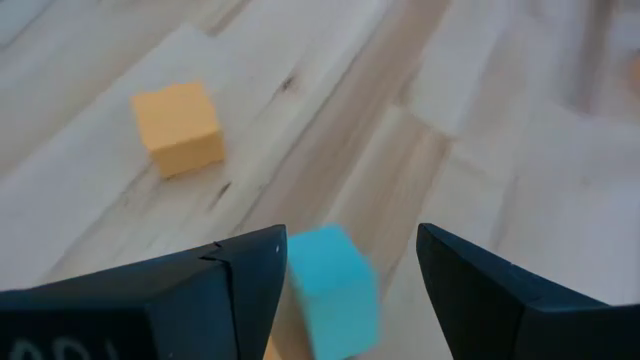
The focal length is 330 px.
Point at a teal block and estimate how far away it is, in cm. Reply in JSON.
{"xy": [333, 290], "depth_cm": 13.1}
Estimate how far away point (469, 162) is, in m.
0.20
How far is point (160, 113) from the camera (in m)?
0.14
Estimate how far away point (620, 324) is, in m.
0.04
